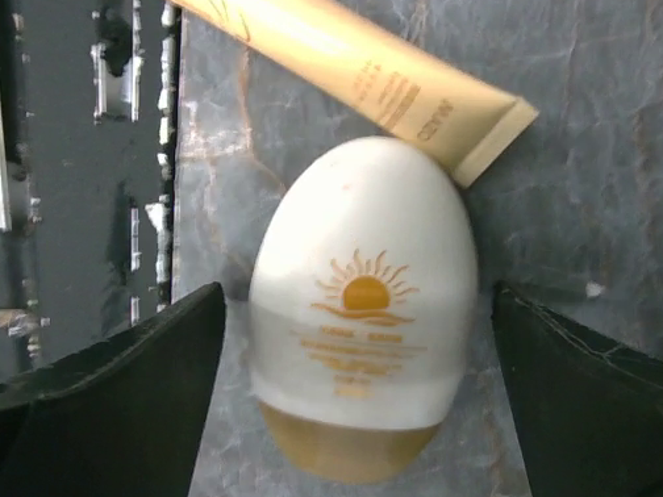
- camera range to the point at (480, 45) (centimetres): 12.5
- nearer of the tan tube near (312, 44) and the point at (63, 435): point at (63, 435)
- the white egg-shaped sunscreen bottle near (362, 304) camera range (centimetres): 12.8
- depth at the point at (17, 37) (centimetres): 13.6
